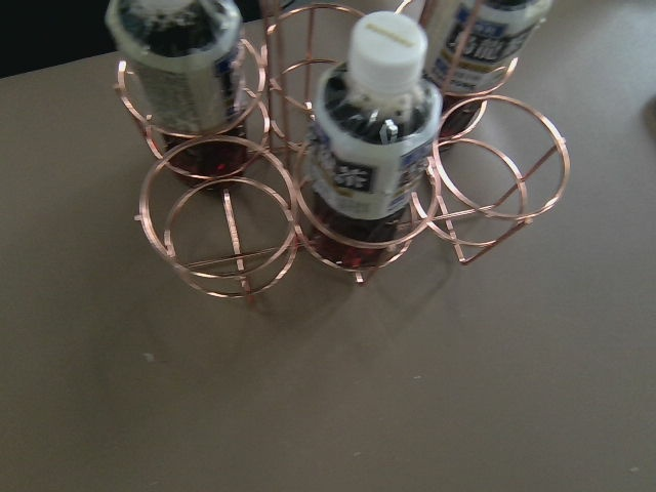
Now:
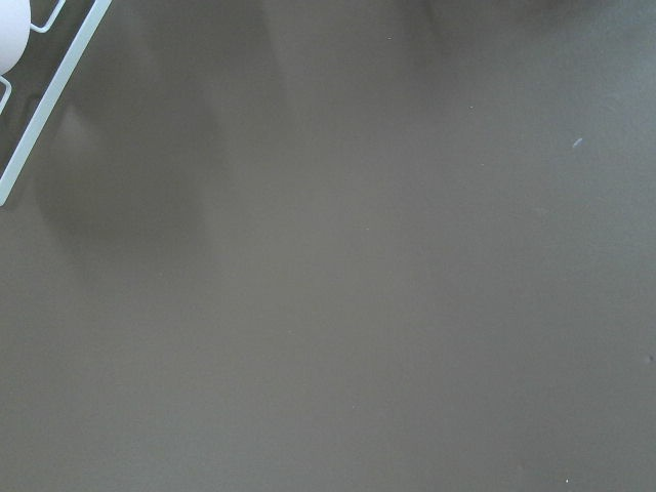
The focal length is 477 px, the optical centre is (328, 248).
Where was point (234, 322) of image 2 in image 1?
out of view
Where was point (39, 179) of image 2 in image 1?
out of view
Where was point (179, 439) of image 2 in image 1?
out of view
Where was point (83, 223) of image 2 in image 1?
out of view
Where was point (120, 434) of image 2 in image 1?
out of view
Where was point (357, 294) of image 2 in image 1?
out of view
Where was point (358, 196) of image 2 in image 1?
out of view
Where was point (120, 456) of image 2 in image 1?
out of view
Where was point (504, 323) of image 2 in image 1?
out of view
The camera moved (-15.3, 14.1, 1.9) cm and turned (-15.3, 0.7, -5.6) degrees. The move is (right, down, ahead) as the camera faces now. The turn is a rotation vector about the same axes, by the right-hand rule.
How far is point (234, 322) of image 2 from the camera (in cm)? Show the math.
In image 1: out of view, so can't triangulate
Depth by eye ≈ 35.0 cm
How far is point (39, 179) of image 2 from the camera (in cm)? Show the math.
In image 1: out of view, so can't triangulate
Depth by eye ≈ 35.0 cm
